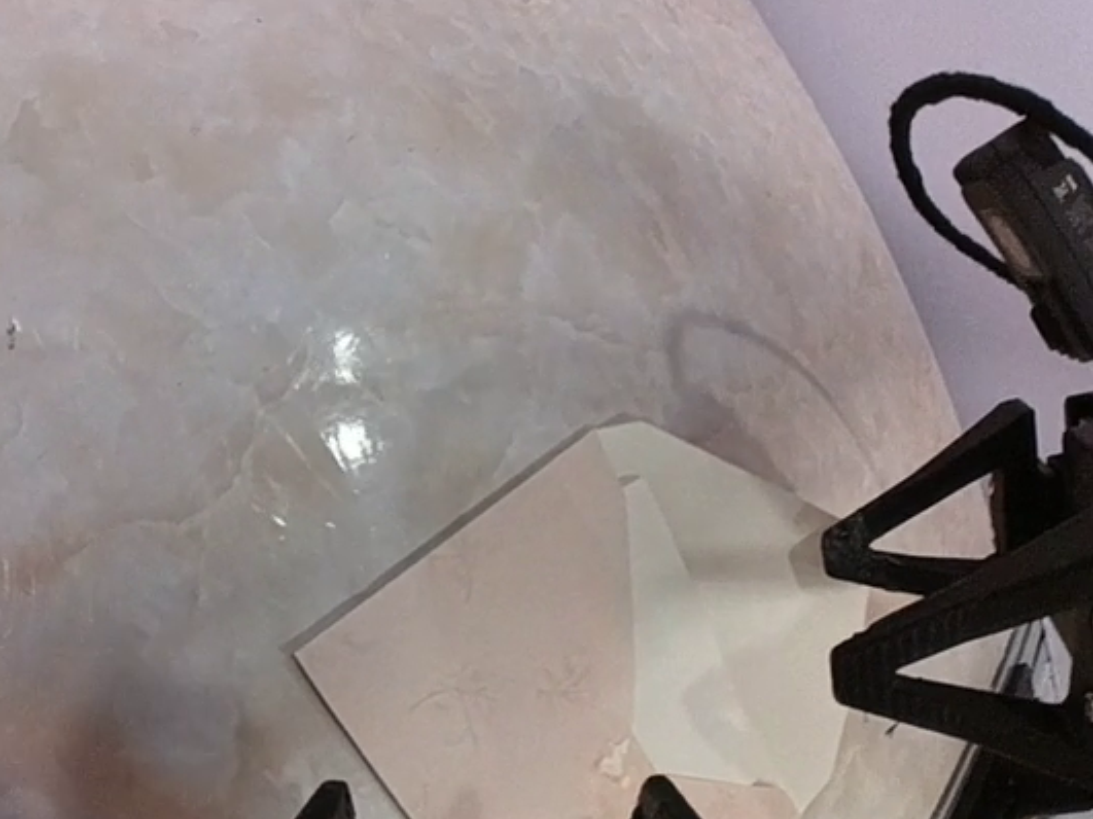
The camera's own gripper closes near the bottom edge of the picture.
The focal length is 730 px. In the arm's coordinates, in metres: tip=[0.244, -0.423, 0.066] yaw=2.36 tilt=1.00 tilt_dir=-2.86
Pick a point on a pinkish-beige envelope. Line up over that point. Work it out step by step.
Pinkish-beige envelope: at (637, 618)
Where the gripper would land: (325, 780)
Gap right in the image ≈ 0.095 m
Gap up in the image ≈ 0.041 m
Image right, in the arm's axes = (cos(yaw), sin(yaw)) = (cos(2.36), sin(2.36)) = (-0.710, 0.704)
Image up, in the arm's axes = (-sin(yaw), cos(yaw)) = (-0.704, -0.710)
Move = gap right · image right + gap up · image up = 0.095 · (-0.710, 0.704) + 0.041 · (-0.704, -0.710) = (-0.096, 0.038) m
New position = tip + move = (0.244, -0.423) + (-0.096, 0.038) = (0.148, -0.385) m
Length of the move = √((-0.096)² + 0.038²) = 0.103 m
Already lined up (within 0.02 m)? 0.103 ≥ 0.02, so no
